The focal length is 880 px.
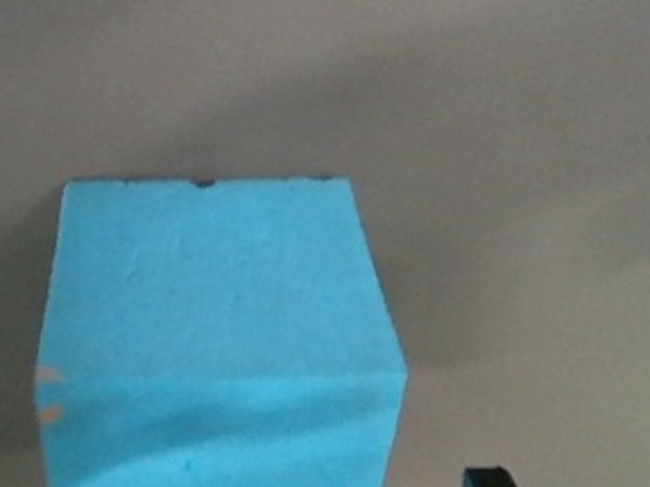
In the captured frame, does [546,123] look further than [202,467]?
Yes

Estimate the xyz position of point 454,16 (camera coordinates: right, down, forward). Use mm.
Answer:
(26, -45, 173)

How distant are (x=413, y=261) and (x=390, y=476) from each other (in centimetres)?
7.8

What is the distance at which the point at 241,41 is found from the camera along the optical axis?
170mm

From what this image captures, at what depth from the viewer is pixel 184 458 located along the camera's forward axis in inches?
6.06

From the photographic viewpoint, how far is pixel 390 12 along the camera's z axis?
0.171m

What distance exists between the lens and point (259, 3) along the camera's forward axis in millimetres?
165

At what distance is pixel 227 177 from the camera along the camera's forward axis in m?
0.189

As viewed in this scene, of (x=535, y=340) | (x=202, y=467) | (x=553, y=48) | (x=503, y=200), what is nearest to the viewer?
(x=202, y=467)

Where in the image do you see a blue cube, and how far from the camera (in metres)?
[216, 372], 0.147 metres

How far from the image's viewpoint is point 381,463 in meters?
0.161

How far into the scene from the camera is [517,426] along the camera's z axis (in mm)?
252

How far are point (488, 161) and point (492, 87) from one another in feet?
0.061

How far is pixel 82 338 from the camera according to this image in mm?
149

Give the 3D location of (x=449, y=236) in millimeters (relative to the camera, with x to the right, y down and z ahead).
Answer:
(29, -2, 207)

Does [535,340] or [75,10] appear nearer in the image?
[75,10]

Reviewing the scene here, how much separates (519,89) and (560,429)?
0.112 m

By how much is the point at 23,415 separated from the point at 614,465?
169mm
